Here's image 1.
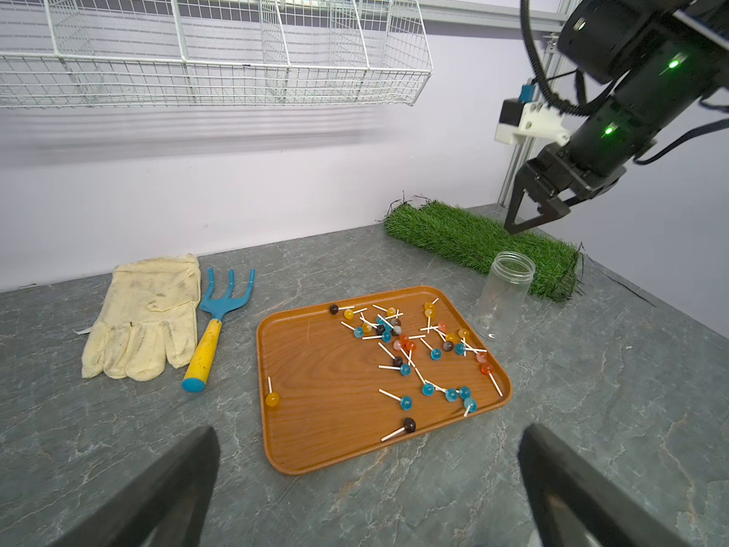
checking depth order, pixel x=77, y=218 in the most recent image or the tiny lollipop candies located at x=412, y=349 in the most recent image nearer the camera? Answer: The tiny lollipop candies located at x=412, y=349 in the most recent image
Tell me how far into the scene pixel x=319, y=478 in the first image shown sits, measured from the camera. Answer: Approximately 0.306 m
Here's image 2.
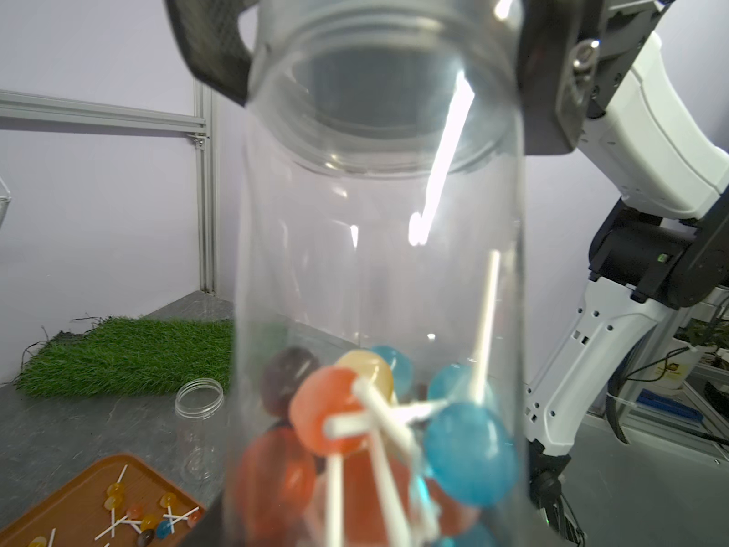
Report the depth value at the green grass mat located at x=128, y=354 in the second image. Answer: Approximately 0.511 m
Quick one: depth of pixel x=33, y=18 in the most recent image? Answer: Approximately 0.417 m
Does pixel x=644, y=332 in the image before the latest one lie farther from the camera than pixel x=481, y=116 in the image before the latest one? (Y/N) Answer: N
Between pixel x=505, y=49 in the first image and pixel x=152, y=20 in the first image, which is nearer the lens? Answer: Pixel x=152, y=20 in the first image
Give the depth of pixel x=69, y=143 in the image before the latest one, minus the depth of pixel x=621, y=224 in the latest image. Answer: 0.130 m
